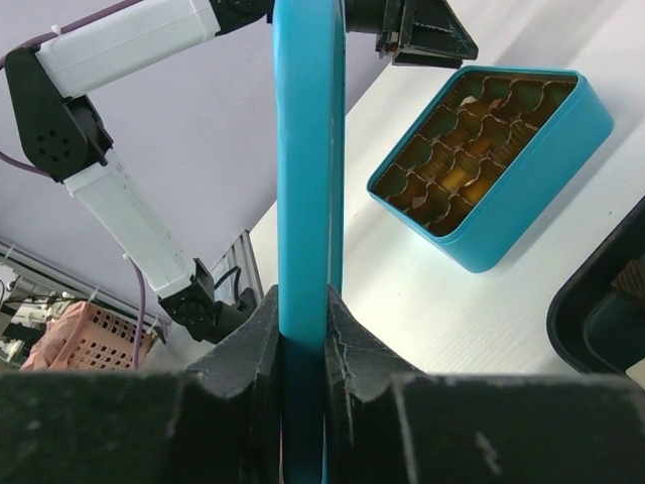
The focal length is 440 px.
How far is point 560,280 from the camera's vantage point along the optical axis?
1.122 feet

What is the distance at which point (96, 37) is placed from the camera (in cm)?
42.0

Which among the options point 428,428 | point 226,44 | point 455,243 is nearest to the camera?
point 428,428

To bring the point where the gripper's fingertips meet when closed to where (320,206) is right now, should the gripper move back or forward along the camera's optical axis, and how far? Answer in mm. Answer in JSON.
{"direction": "back", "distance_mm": 61}

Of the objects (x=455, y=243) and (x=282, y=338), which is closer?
(x=282, y=338)

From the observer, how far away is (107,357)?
3.064 feet

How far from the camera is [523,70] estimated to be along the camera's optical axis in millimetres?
418

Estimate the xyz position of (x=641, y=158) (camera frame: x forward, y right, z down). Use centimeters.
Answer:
(34.6, 24.9, -6.5)

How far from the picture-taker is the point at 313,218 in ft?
0.292

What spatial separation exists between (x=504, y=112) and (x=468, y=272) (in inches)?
6.59

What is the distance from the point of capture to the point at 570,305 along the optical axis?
30.9 centimetres

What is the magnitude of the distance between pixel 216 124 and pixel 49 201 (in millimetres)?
349

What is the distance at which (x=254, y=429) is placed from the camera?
61 mm

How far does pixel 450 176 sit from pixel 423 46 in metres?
0.137

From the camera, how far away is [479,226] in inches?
14.64

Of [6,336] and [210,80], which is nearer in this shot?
[210,80]

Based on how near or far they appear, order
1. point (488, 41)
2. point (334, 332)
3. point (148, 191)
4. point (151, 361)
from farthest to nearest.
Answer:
point (151, 361) → point (148, 191) → point (488, 41) → point (334, 332)

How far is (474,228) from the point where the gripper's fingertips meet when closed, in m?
0.261

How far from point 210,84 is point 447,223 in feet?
1.859

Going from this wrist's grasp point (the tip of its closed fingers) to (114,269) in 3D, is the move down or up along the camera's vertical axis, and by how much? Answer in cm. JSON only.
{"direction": "down", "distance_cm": 4.1}

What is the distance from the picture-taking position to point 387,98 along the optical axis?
0.744 metres

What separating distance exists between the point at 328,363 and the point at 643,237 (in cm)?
30.9

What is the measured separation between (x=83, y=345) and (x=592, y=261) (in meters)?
0.937

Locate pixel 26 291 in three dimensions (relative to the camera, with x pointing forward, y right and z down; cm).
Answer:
(84.8, -59.5, 10.0)

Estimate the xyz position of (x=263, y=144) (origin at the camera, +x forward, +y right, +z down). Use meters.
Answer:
(0.865, -0.118, -0.194)

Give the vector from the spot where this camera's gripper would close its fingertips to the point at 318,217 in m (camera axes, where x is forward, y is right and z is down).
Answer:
(-0.060, 0.006, -0.022)

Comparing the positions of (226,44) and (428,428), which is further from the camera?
(226,44)
